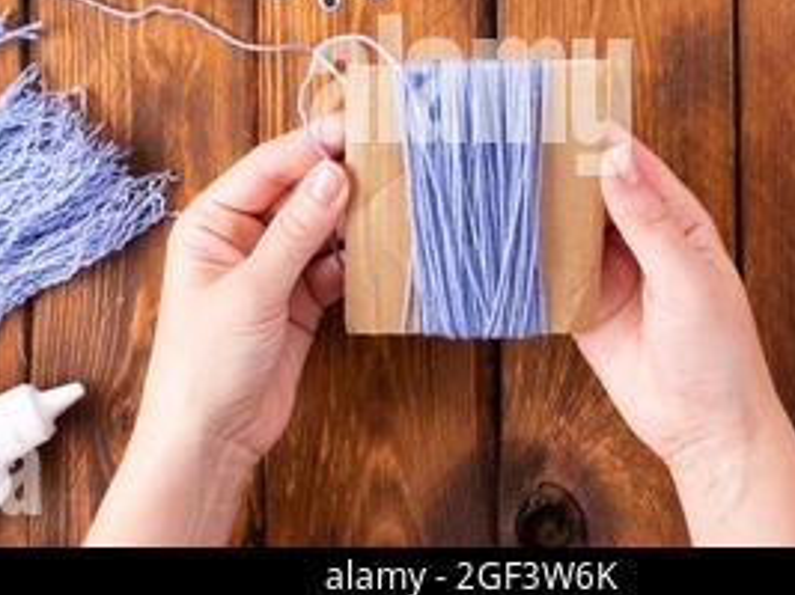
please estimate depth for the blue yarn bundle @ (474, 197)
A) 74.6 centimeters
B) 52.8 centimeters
A) 74.6 centimeters
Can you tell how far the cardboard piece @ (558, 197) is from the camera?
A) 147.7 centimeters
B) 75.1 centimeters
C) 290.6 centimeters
B) 75.1 centimeters
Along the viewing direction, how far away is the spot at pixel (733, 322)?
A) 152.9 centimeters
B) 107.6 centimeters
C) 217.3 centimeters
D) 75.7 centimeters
D) 75.7 centimeters
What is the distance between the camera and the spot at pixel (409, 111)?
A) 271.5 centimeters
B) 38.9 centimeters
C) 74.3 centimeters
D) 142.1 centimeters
C) 74.3 centimeters
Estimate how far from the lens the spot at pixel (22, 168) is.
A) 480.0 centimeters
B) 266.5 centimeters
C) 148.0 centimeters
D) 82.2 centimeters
D) 82.2 centimeters
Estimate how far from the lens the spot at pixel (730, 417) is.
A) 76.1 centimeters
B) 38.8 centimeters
A) 76.1 centimeters
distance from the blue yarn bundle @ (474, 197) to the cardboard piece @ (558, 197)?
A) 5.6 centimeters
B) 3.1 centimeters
B) 3.1 centimeters
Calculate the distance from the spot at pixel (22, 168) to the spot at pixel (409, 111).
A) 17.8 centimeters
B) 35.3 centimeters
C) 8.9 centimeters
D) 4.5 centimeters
A) 17.8 centimeters
